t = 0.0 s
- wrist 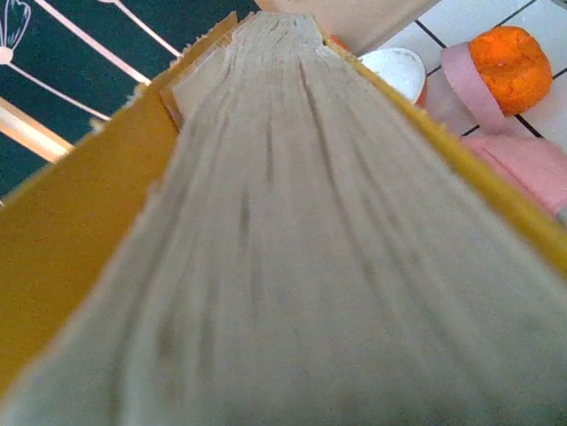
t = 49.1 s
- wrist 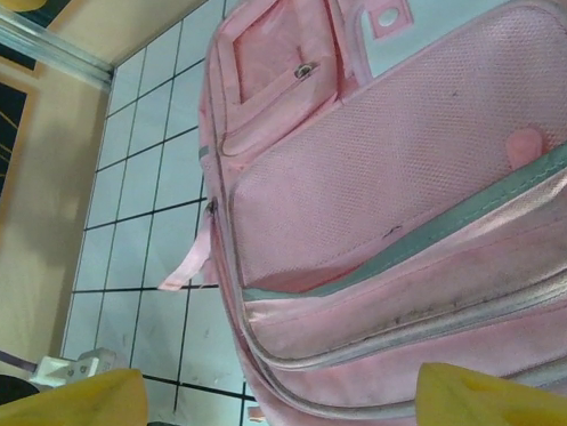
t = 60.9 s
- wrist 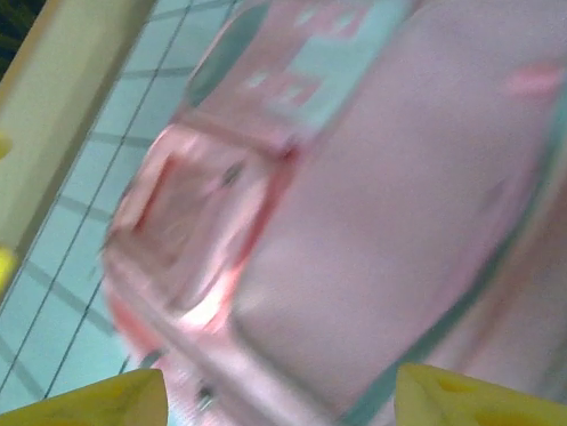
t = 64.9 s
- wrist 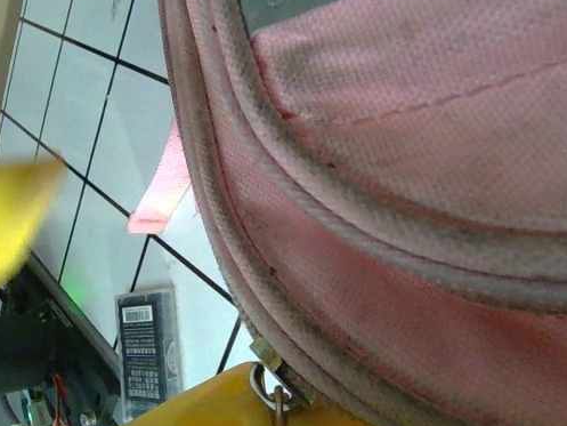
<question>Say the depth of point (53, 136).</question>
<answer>I'd say 16.0 inches.</answer>
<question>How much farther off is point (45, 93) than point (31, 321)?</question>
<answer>Roughly 2.4 inches.</answer>
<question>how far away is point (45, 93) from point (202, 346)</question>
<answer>Close to 11.9 inches.</answer>
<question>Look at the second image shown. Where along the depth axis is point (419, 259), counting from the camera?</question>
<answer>It's roughly 8.4 inches from the lens.</answer>
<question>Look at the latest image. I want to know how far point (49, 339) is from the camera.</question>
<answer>It's roughly 14.2 inches from the lens.</answer>
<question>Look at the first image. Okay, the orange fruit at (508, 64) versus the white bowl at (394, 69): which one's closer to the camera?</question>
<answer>Going with the orange fruit.</answer>
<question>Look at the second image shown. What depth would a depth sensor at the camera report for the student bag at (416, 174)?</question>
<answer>Close to 9.2 inches.</answer>
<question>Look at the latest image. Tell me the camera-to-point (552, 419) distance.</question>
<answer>2.6 inches from the camera.</answer>
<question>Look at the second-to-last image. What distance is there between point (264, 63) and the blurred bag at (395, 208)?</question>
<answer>Around 6.7 inches.</answer>
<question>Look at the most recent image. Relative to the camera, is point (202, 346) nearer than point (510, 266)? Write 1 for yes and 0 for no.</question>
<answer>0</answer>
